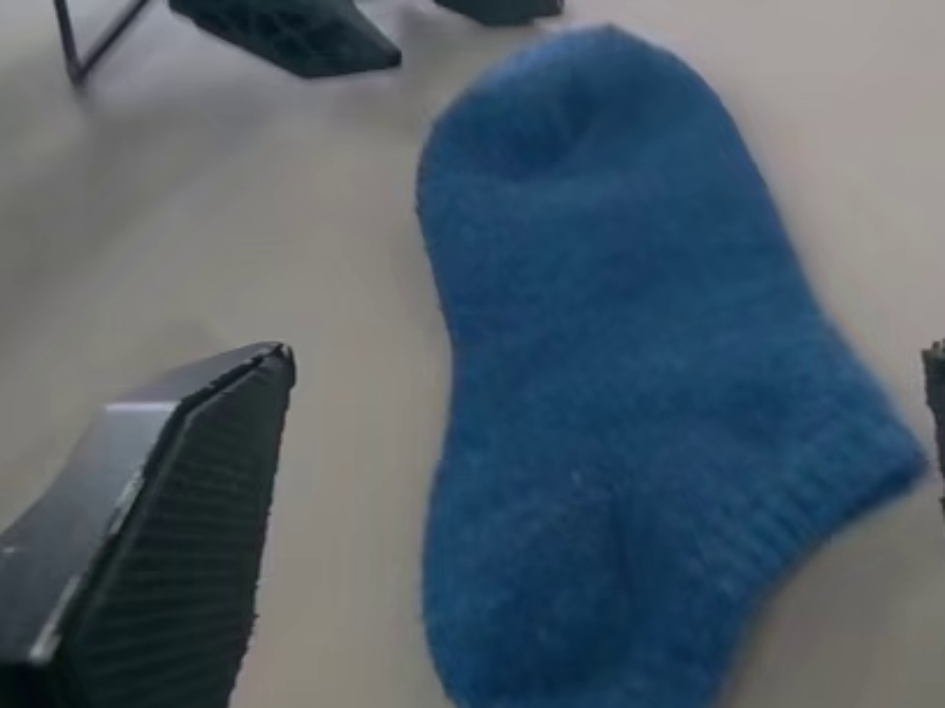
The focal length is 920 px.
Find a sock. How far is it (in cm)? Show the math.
Pixel: (614, 416)
Edges: (430, 505), (809, 288)
Size in the image = √((809 − 430)² + (505 − 288)²) = 437 px
Physical size ≈ 8.8 cm
Depth = focal length × physical size ÷ size in the image = 920 × 8.8 ÷ 437 = 18.5 cm
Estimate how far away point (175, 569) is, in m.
0.070
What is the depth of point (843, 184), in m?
0.210
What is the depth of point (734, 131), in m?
0.221
